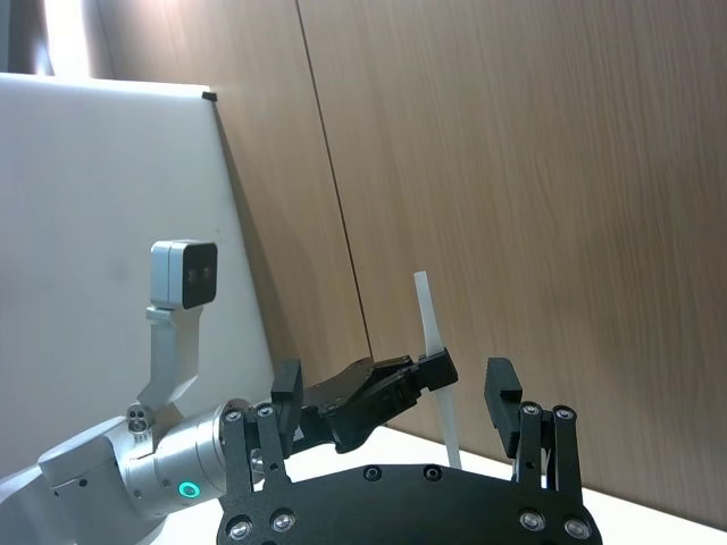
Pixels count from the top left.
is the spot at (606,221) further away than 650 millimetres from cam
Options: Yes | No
No
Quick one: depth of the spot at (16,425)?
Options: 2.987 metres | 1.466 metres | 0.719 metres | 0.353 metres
0.719 metres
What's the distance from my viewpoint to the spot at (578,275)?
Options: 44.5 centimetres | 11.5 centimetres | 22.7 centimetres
44.5 centimetres
